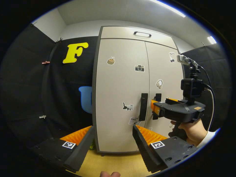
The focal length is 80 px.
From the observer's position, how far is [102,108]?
35.7 centimetres

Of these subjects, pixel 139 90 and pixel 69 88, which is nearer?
pixel 139 90

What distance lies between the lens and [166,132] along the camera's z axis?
0.361m

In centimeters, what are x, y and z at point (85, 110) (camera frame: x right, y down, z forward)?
(-33.2, 25.8, 72.2)

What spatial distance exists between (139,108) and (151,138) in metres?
0.283

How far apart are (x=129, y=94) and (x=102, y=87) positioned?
0.420 ft

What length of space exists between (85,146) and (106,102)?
0.931 feet

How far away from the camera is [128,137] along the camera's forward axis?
364mm

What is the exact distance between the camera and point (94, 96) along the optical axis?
35.2 centimetres

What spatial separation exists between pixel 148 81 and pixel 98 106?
28.2 cm

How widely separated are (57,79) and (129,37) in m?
0.824

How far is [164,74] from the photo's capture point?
364mm

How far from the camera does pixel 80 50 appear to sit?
0.719 meters

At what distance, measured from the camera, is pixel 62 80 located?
0.688 meters

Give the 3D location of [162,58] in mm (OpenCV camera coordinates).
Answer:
(254, -197, 366)

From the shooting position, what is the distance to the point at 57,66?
2.199 ft

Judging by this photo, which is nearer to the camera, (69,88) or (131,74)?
(131,74)

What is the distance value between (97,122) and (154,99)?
31.6 centimetres

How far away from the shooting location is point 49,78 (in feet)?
2.110

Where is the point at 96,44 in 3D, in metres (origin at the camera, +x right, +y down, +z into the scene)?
(-0.243, -0.576, 0.750)

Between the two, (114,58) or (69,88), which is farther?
(69,88)
